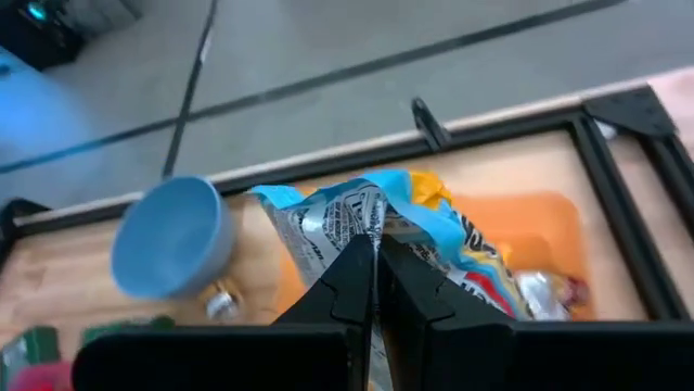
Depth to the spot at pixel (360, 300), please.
Approx. 0.07 meters
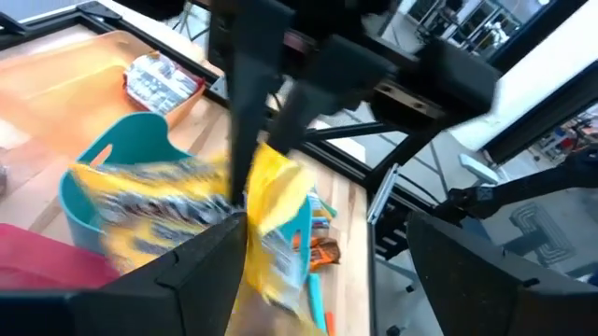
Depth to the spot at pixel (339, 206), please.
Approx. 0.68 meters
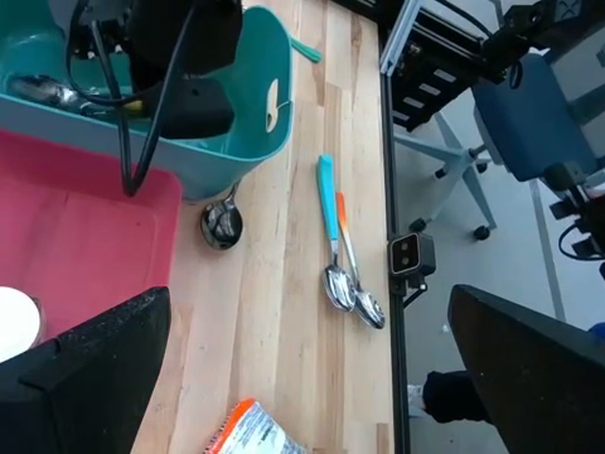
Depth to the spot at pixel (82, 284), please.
Approx. 0.34 meters
